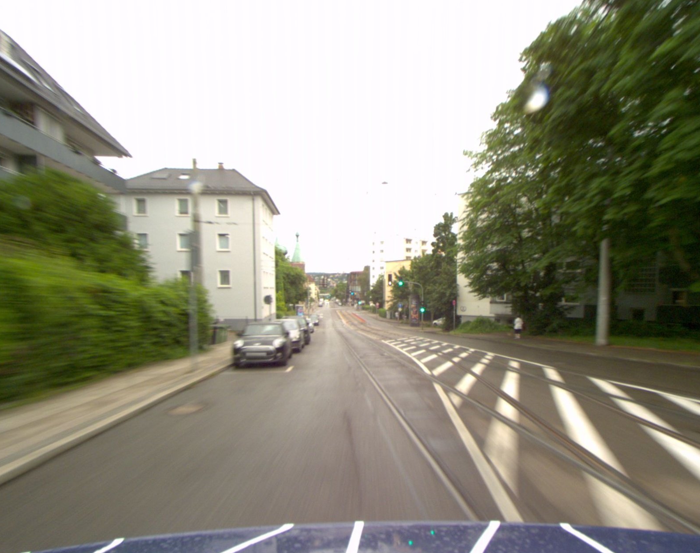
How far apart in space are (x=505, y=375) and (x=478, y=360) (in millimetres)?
4231

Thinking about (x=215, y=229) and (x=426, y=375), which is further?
(x=215, y=229)

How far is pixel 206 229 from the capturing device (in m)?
37.3

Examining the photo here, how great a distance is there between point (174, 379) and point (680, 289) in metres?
33.3

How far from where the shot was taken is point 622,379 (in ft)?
34.0

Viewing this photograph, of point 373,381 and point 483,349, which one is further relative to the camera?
point 483,349

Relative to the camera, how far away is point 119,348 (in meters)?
10.3

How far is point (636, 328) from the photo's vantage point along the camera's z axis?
898 inches

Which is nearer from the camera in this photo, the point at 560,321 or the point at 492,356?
the point at 492,356

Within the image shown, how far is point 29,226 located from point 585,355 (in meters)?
21.6

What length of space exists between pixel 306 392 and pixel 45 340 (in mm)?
5115

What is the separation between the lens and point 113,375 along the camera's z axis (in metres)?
10.3

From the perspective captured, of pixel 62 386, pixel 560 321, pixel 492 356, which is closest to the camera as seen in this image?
pixel 62 386

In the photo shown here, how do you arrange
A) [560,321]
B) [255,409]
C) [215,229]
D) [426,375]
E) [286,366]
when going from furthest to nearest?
[215,229]
[560,321]
[286,366]
[426,375]
[255,409]

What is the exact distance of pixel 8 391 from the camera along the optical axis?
6731mm

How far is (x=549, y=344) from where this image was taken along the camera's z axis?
21863mm

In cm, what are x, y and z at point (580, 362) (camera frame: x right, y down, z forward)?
(851, 318, 1431)

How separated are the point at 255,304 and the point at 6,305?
102 feet

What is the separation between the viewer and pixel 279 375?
11.4 meters

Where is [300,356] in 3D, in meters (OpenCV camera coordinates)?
(-2.03, 3.37, 16.60)

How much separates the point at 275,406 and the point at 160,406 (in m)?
2.11

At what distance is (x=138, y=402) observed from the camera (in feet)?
24.4

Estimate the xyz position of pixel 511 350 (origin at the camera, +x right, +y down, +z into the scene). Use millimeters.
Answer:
(8006, 3719, 19390)
